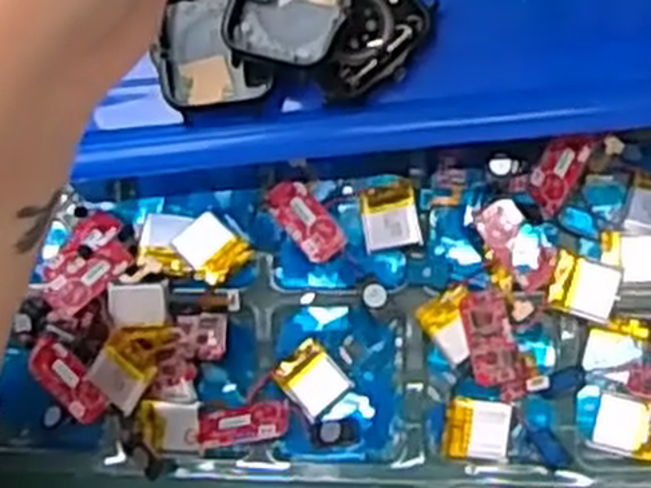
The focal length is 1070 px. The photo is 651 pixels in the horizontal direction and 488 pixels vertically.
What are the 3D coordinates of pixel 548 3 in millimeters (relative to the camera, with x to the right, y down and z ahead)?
(71, -77, 336)

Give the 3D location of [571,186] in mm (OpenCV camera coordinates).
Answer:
(77, -18, 331)

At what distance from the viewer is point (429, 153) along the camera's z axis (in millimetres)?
342

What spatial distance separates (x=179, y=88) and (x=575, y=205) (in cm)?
13.1

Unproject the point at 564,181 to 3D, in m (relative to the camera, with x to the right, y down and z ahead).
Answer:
(0.075, -0.020, 0.331)

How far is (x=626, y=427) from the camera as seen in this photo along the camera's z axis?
13.03 inches

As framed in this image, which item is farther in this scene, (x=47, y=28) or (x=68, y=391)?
(x=68, y=391)

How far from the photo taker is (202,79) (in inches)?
13.47

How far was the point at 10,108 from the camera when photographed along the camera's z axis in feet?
0.59

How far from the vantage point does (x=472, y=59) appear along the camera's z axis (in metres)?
0.34

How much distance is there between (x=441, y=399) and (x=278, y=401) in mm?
52

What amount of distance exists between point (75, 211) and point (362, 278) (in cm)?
9.8

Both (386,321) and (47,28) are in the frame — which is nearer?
(47,28)

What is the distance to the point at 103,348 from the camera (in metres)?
0.34

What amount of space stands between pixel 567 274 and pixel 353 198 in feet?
0.24

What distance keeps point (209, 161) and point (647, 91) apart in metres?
0.14

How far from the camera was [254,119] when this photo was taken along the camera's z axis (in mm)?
342

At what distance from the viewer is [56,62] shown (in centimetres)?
17.9

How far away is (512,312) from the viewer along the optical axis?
0.33 metres

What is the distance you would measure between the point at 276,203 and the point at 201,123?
3.5 cm
